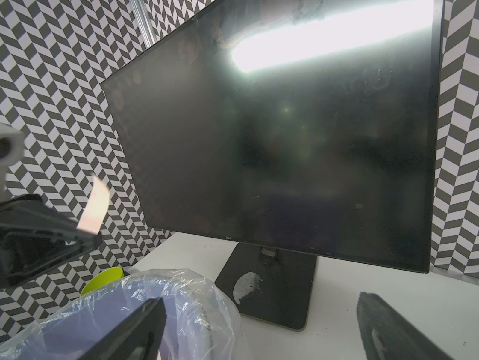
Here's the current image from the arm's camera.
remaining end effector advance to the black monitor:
20.9 centimetres
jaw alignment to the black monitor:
5.8 centimetres to the right, then 1.6 centimetres up
